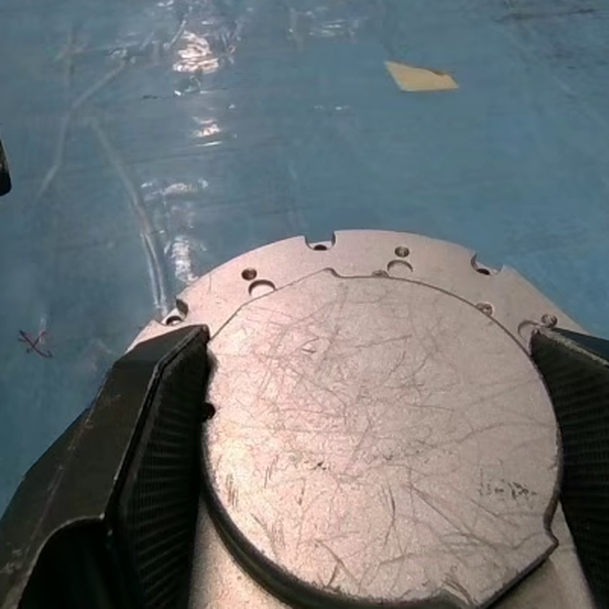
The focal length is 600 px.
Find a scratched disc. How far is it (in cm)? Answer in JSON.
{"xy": [381, 447], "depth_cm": 8.5}
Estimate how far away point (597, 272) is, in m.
0.178
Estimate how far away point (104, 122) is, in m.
0.234
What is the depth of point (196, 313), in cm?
10.9
